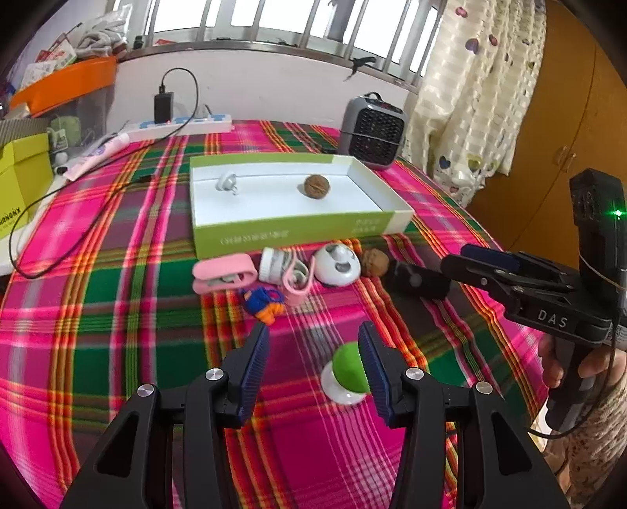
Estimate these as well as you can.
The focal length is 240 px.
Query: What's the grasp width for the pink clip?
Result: 25mm
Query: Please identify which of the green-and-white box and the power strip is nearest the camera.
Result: the green-and-white box
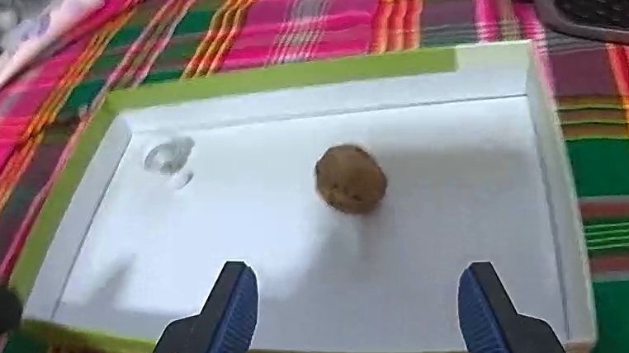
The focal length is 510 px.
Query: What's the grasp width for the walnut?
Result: 32mm
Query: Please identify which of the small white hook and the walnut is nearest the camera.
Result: the walnut
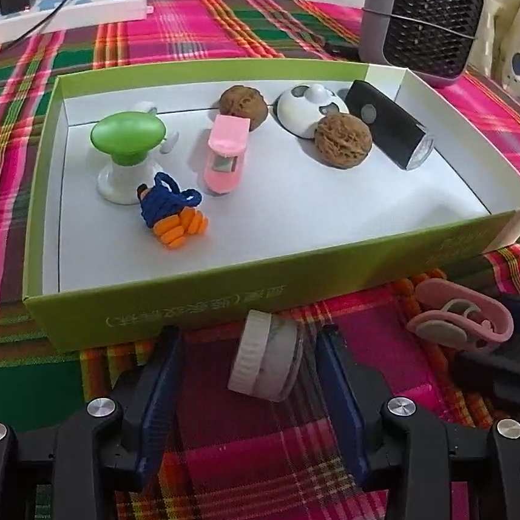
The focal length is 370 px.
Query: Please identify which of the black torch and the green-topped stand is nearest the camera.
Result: the green-topped stand
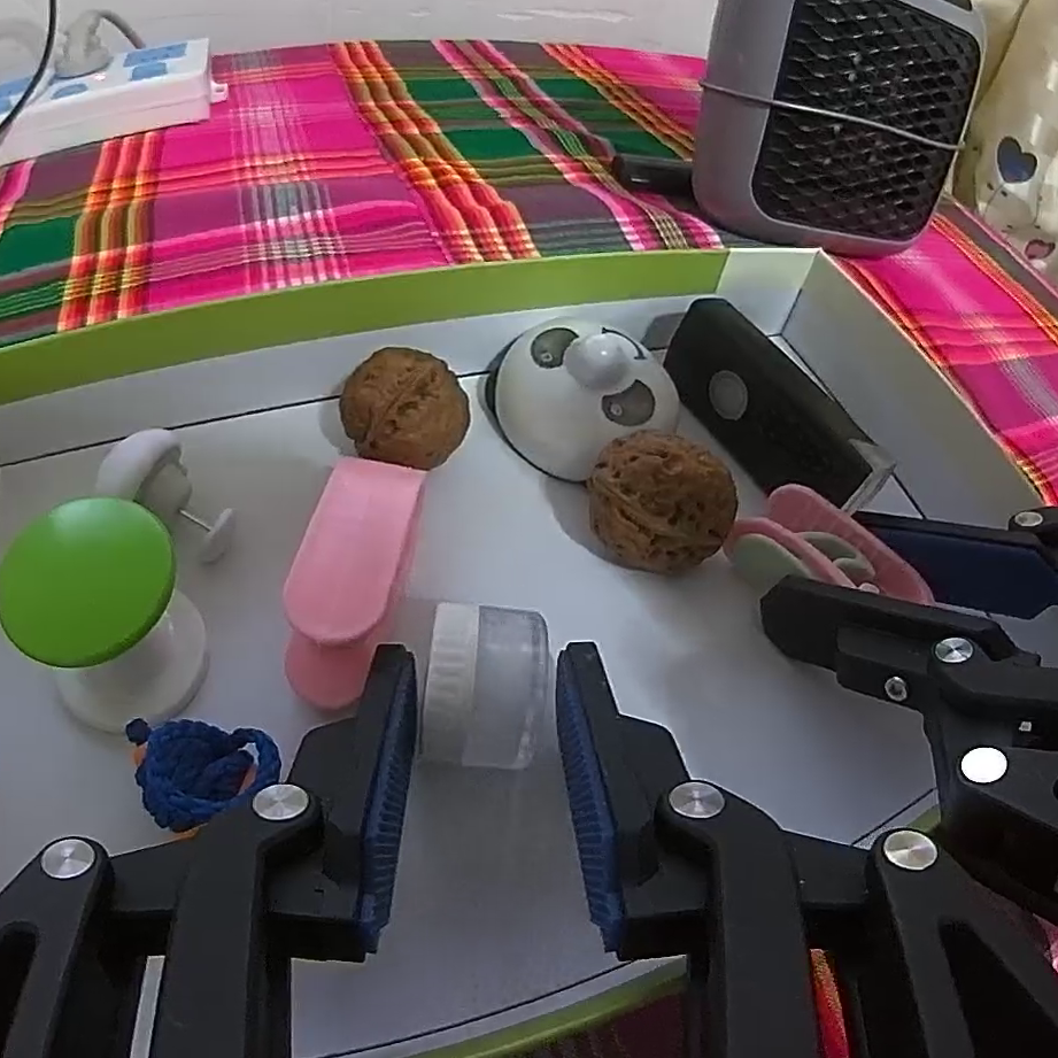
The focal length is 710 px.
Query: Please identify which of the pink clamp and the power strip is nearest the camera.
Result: the pink clamp
